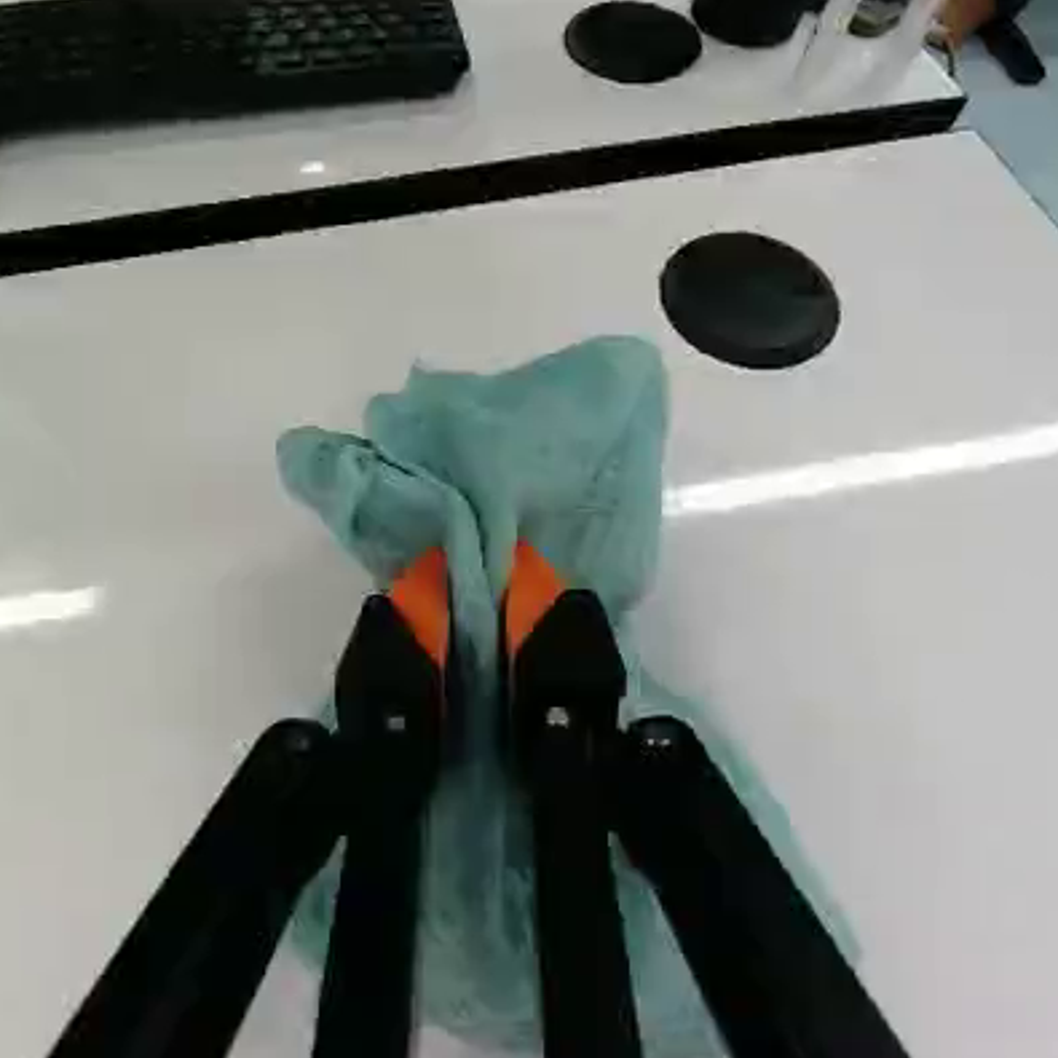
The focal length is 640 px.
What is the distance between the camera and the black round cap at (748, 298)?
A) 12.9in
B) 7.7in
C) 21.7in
A
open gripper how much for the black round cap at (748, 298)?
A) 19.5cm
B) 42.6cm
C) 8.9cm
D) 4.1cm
C
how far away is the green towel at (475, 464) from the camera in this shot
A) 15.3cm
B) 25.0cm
A
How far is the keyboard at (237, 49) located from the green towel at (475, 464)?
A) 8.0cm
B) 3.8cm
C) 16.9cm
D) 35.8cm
D
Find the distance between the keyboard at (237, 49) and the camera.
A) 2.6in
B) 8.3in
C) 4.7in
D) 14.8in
D
